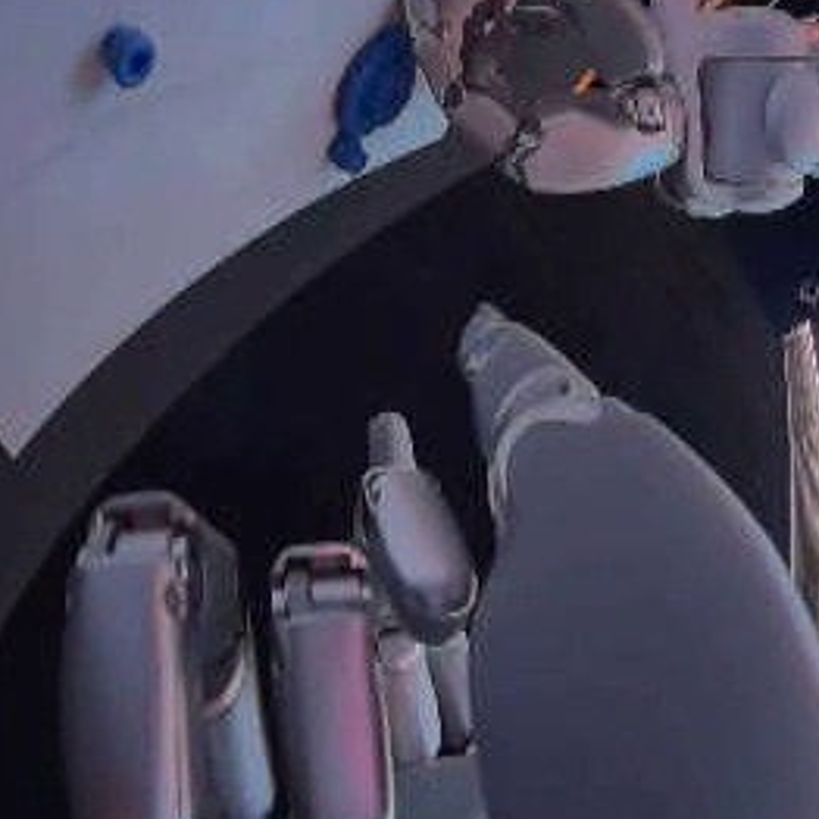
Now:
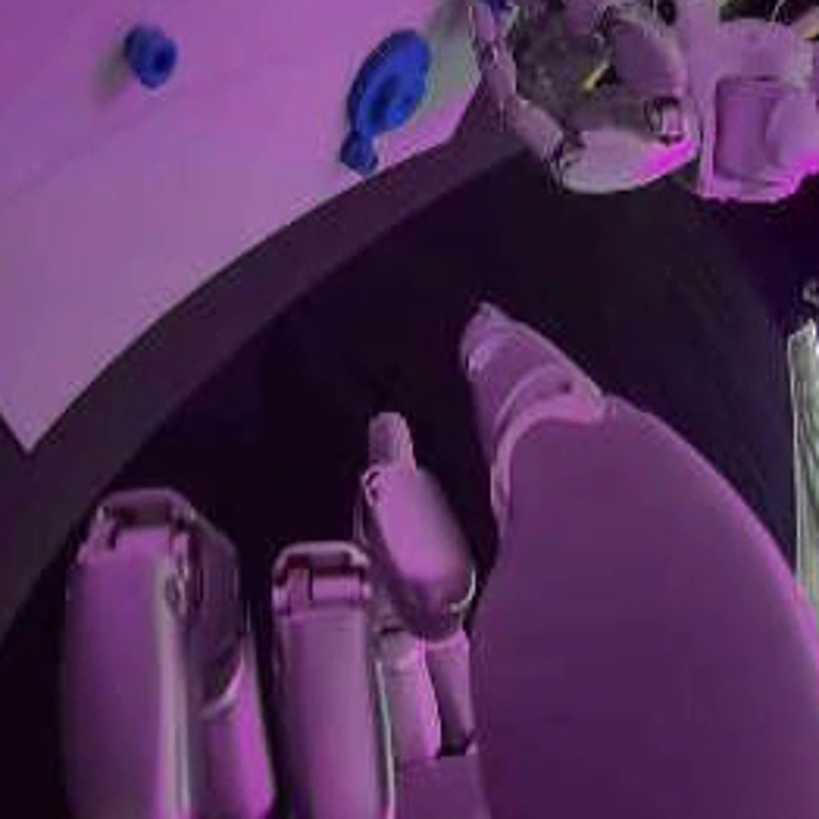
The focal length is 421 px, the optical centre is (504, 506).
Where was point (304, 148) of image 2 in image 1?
[290, 148]
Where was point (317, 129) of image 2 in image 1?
[303, 129]
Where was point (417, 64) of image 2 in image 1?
[405, 62]
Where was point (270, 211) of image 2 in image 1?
[258, 211]
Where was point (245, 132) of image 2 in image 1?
[231, 132]
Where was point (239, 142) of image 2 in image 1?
[225, 142]
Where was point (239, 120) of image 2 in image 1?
[225, 119]
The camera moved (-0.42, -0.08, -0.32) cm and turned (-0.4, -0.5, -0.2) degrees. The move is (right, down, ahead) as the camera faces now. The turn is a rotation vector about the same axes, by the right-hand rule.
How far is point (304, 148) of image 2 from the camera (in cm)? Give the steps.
Same point in image 1: (290, 148)
Lens distortion: too large to triangulate
Depth: about 19.2 cm
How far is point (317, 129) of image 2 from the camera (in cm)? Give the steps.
Same point in image 1: (303, 129)
Lens distortion: too large to triangulate
Depth: about 18.8 cm
